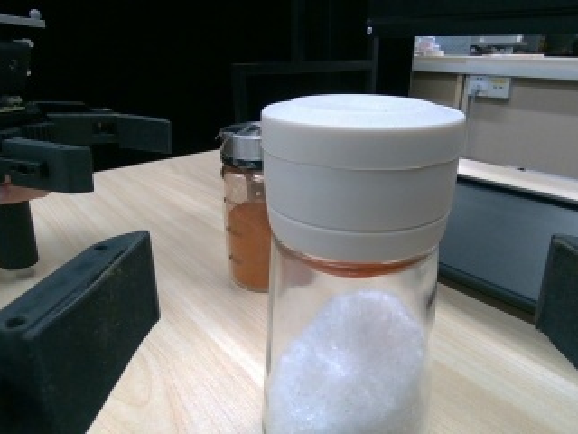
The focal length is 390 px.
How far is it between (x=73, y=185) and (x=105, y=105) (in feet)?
4.017

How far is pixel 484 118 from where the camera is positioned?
162.1 centimetres

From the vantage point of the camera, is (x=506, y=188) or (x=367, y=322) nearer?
(x=367, y=322)

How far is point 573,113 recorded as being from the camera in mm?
1371

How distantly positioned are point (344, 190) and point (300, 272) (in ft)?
0.096

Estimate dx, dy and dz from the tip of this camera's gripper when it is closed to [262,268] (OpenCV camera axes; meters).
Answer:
(-0.032, 0.028, 0.154)

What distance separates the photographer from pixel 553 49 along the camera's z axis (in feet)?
11.385

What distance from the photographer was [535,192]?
39.4 centimetres

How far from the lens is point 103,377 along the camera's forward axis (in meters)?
0.072

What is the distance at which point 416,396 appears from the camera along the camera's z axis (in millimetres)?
121

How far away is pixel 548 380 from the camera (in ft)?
0.643

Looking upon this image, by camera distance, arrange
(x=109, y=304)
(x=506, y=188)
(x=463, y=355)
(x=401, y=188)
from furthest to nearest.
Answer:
(x=506, y=188)
(x=463, y=355)
(x=401, y=188)
(x=109, y=304)

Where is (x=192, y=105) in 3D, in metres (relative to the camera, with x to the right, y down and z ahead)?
(-0.355, -0.411, 1.469)

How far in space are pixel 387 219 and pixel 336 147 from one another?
22 millimetres

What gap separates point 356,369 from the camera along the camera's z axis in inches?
4.38

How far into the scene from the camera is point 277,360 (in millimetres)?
127

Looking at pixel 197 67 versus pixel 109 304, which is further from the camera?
pixel 197 67

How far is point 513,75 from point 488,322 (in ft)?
5.171

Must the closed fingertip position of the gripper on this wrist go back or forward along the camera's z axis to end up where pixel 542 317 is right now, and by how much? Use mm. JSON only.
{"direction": "back", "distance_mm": 23}

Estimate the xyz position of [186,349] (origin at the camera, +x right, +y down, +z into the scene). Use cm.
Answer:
(-5.8, 7.6, 22.7)

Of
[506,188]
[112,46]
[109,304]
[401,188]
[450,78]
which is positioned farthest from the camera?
[450,78]

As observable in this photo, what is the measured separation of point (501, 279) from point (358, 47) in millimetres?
1344

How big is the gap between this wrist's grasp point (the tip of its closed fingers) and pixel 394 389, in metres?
0.048

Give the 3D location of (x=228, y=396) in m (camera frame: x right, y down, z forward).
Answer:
(-0.030, 0.089, 0.195)

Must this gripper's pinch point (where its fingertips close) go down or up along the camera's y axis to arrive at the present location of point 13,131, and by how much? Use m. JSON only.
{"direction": "up", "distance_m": 0.057}

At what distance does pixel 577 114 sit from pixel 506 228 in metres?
1.396

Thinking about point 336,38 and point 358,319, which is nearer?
point 358,319
